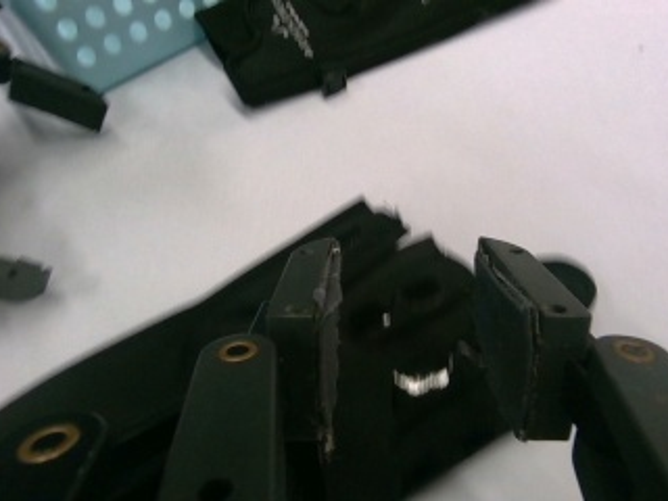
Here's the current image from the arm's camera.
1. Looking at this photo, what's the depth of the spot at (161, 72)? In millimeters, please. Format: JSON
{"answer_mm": 270}
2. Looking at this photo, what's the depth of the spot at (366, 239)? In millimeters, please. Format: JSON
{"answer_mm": 179}
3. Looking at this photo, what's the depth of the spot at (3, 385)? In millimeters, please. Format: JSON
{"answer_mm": 178}
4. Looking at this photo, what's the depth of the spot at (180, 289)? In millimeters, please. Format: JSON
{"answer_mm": 187}
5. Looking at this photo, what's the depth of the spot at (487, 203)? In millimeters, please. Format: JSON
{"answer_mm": 182}
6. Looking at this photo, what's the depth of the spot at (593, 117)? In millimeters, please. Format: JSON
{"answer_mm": 195}
